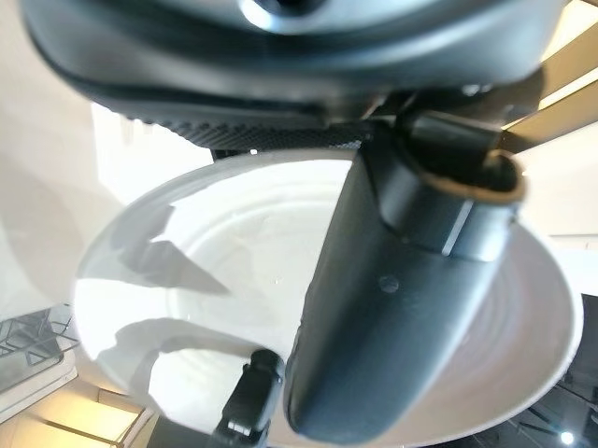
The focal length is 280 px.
Camera distance of the point at column 244, row 247? Reply in plain English.
=> Roughly 13.8 cm from the viewpoint.
What distance separates the point at column 214, row 304 from the point at column 244, row 247? Reply in plain English.
=> Roughly 4.5 cm in a straight line.
Of the point at column 346, row 341 and the point at column 214, row 304, which one is farther from the camera? Reply in plain English.
=> I think the point at column 214, row 304.
What is the distance between the point at column 252, row 277 and the point at column 279, row 250, measured point to point? Reply in plain English.
=> 2.4 cm or so.
Check if the point at column 252, row 277 is closer to camera than the point at column 384, row 365.
=> No
I'd like to know the distance between the point at column 185, row 282 and the point at column 346, row 341. Reply in plain English.
=> The distance is about 11.5 cm.
Could you estimate how far the point at column 185, row 282 is from the camera? Reply in plain English.
=> The camera is 15.1 cm from the point at column 185, row 282.
